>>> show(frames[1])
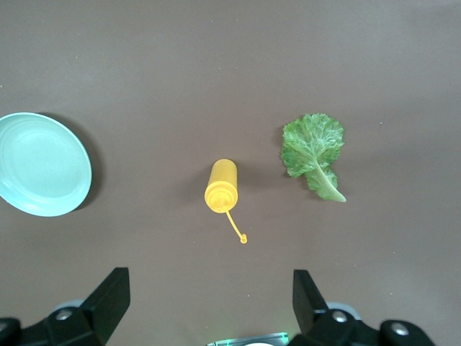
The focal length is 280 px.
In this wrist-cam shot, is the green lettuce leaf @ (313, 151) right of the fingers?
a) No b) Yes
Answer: b) Yes
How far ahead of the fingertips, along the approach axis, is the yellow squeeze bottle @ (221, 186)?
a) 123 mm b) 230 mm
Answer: b) 230 mm
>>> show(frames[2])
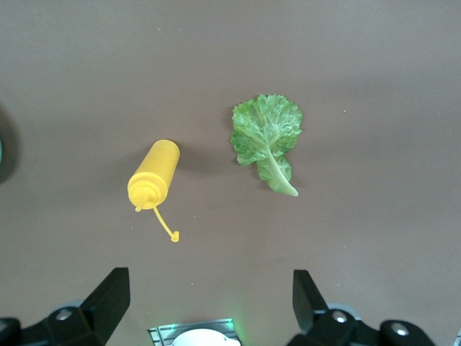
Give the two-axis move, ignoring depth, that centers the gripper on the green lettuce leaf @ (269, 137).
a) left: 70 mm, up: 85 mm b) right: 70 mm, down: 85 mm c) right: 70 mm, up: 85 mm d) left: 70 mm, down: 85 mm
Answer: c) right: 70 mm, up: 85 mm
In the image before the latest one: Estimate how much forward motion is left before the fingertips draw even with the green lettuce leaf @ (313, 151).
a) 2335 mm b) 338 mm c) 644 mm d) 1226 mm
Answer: b) 338 mm
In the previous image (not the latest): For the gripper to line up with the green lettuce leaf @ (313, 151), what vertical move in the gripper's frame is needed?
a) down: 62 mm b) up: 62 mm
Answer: b) up: 62 mm
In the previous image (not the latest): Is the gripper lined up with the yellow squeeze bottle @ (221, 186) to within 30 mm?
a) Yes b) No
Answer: a) Yes
